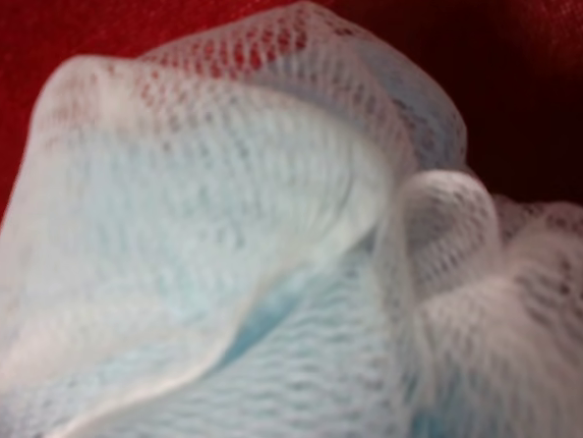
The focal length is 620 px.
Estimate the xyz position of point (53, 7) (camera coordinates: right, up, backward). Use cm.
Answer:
(-4.7, 4.1, -12.4)

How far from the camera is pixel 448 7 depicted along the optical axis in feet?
0.366

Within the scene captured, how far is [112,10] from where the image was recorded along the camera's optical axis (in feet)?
0.400

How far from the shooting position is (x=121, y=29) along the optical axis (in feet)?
0.404

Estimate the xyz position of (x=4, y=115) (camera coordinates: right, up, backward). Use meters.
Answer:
(-0.062, 0.022, -0.136)

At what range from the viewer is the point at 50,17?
0.409 feet

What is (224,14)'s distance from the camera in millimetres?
119

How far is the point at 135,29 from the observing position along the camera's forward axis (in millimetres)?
123

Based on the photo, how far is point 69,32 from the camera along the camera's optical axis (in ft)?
0.411

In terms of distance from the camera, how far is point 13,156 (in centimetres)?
14.1

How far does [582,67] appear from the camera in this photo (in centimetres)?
11.3
